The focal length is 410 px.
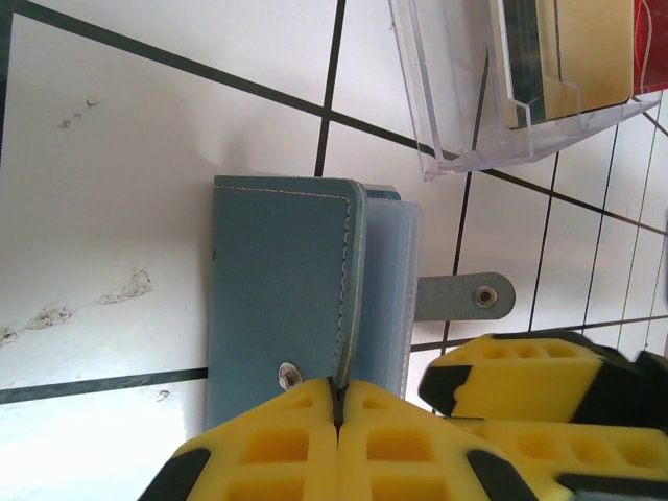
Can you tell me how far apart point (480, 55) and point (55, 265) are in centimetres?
21.0

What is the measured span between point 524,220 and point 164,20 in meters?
0.233

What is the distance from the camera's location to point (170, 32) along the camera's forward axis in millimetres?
123

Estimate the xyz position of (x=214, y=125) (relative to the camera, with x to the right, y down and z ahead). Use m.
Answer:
(-0.038, -0.042, 0.135)

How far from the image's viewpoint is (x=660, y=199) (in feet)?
1.459

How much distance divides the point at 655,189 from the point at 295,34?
1.493ft

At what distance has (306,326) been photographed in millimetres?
100

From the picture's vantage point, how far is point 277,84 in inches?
5.77

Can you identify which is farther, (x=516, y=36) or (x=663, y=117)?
(x=663, y=117)

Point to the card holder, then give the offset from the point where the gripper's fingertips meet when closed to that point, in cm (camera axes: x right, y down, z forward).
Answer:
[277, 282], offset (-1.6, -2.7, 1.4)

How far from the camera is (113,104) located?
116mm

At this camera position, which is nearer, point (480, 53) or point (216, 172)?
point (216, 172)

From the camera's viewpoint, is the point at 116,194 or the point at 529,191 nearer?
the point at 116,194

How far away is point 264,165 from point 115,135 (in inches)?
1.92

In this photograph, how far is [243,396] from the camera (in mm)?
123

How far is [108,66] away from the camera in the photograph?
11.4 centimetres

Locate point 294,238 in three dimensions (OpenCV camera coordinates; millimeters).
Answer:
(-9, -4, 100)

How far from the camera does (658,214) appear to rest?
44.9 cm
